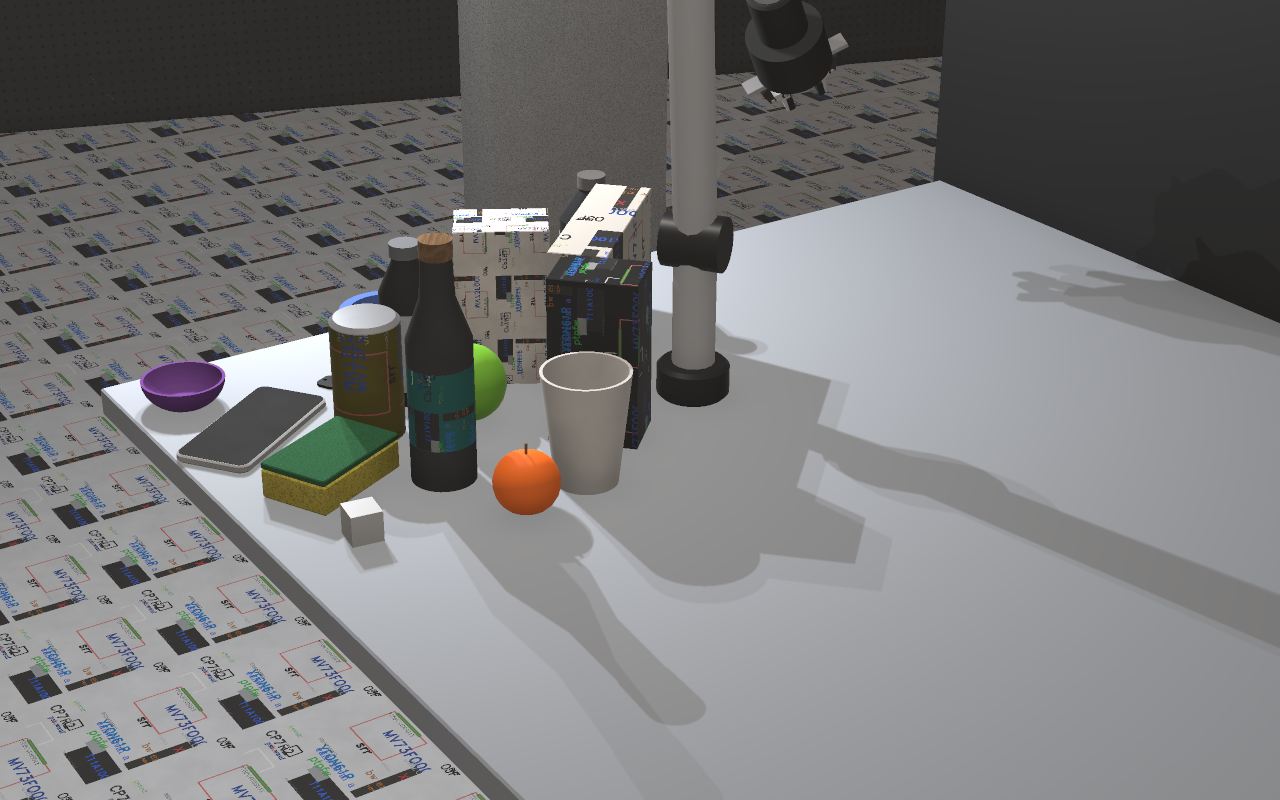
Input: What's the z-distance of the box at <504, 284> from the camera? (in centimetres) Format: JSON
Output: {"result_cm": 197}
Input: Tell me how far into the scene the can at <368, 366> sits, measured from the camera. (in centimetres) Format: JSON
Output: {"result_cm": 185}
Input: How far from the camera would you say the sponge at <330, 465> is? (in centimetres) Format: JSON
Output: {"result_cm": 179}
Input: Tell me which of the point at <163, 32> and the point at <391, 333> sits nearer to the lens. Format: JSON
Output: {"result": "point at <391, 333>"}
